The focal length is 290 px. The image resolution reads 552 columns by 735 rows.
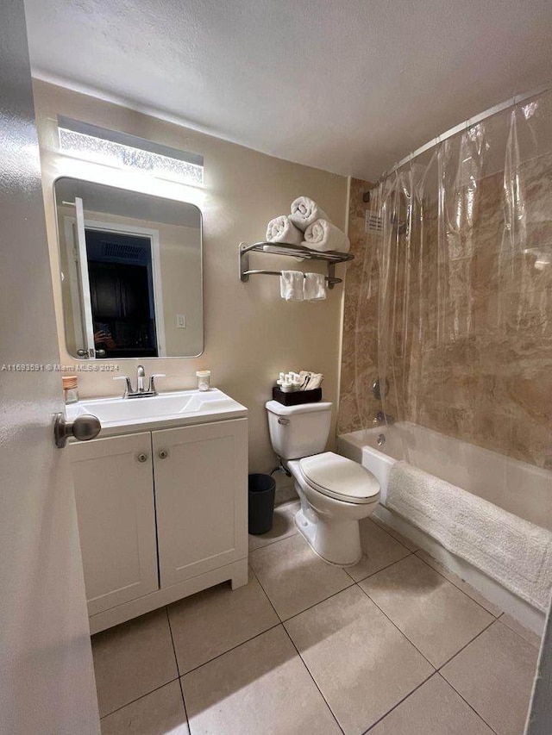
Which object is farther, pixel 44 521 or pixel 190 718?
pixel 190 718

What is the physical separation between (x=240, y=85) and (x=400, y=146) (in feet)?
3.08

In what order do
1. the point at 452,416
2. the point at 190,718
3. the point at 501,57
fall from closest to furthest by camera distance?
1. the point at 190,718
2. the point at 501,57
3. the point at 452,416

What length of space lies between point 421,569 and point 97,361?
1938 mm

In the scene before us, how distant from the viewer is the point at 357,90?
1.23 metres

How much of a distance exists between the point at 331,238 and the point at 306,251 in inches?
6.0

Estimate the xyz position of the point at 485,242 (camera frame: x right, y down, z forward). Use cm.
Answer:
(108, -64, 147)

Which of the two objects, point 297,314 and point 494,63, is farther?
point 297,314

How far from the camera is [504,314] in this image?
149 cm

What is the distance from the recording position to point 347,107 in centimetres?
132

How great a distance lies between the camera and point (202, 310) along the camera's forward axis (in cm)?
158

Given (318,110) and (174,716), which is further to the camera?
(318,110)

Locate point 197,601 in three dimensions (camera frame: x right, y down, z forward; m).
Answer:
(-0.35, 1.06, 1.30)

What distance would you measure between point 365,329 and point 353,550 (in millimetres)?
1379

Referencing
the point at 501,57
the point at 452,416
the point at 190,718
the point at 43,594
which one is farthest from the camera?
the point at 452,416

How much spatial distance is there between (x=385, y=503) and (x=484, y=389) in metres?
0.90

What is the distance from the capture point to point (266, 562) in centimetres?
150

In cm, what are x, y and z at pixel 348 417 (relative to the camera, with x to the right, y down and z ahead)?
(54, 37, 214)

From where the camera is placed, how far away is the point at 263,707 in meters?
0.94

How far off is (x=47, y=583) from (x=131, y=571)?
798 mm

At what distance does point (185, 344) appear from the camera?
1566 millimetres

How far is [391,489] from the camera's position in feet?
5.52

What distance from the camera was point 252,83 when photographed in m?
1.20
